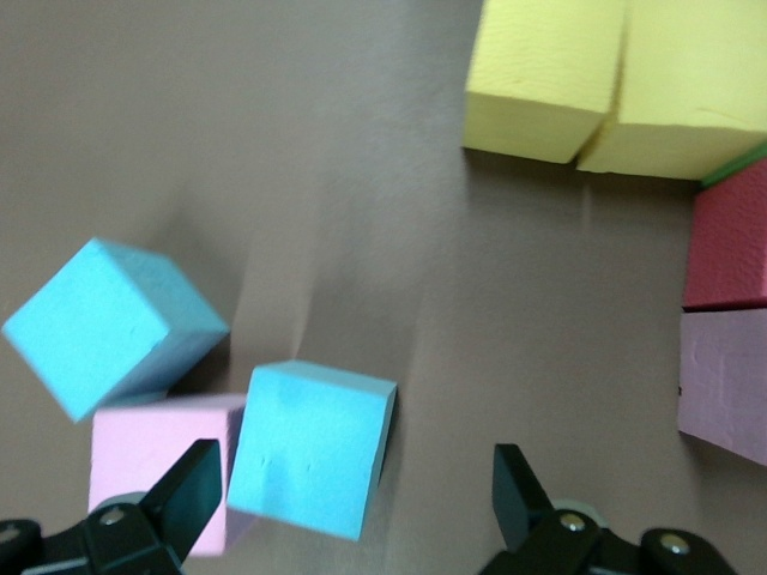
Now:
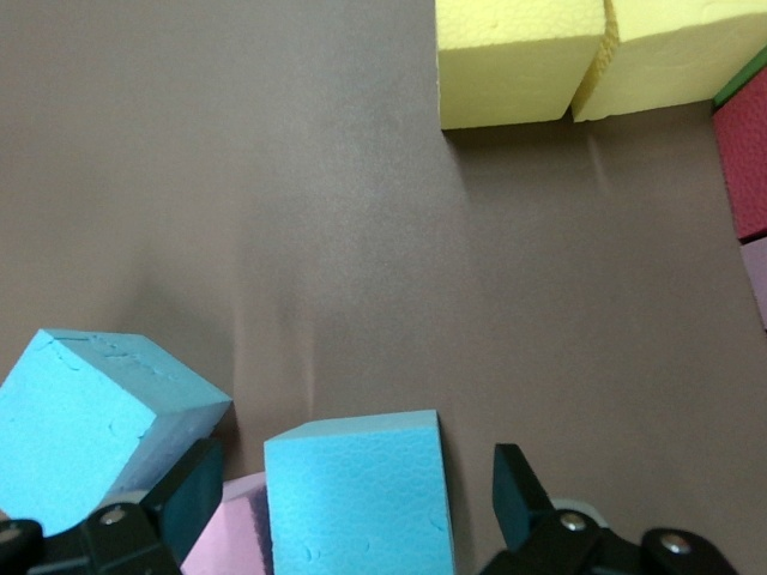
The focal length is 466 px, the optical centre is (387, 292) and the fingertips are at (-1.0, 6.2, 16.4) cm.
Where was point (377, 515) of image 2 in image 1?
[323, 448]
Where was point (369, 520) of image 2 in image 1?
[316, 450]
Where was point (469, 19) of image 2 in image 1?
[498, 70]
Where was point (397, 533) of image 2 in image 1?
[333, 466]
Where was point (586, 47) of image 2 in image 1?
[590, 119]
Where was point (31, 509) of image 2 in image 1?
[61, 377]
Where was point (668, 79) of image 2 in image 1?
[660, 157]
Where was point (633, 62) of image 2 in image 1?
[630, 139]
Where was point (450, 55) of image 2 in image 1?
[475, 96]
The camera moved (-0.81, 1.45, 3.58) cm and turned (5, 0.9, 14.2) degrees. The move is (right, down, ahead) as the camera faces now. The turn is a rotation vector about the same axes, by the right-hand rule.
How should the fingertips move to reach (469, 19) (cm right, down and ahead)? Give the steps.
Same point in image 1: (498, 70)
Lens distortion: small
Corrected for the turn = (498, 70) rotated by (-5, -0.9, -14.2) degrees = (436, 100)
Shift in y = 100 - 19 = 81 px
Pixels from centre = 100 - 292 = -192 px
Depth = (focal length * move down - pixels from centre * move ahead) / shift = (466 * 1.45 - (-192) * 3.58) / 81 = (675.7 - (-687.36)) / 81 = 1363.06 / 81 = 16.8 cm
Right of the camera ~ 3.0 cm
Down from the camera ~ -10.0 cm
From the fingertips = (right, down, depth) - fingertips = (3.0, -10.0, 16.8) - (-1.0, 6.2, 16.4) = (4.0, -16.2, 0.4) cm
Between the fingers? no
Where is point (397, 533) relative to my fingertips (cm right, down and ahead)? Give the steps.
Same point in image 1: (333, 466)
Lens distortion: small
Corrected for the turn = (333, 466) rotated by (-5, -0.9, -14.2) degrees = (375, 523)
Shift in x = 375 - 397 = -22 px
Pixels from centre = 375 - 387 = -12 px
Depth = (focal length * move right - pixels from centre * move ahead) / shift = (466 * (-0.81) - (-12) * 3.58) / (-22) = (-377.46 - (-42.96)) / (-22) = -334.5 / (-22) = 15.2 cm
Right of the camera = (x - centre x) * depth / focal length = (397 - 387) * 15.2 / 466 = 0.3 cm
Down from the camera = (y - centre y) * depth / focal length = (533 - 292) * 15.2 / 466 = 7.9 cm
From the fingertips = (right, down, depth) - fingertips = (0.3, 7.9, 15.2) - (-1.0, 6.2, 16.4) = (1.3, 1.7, -1.2) cm
Between the fingers? maybe
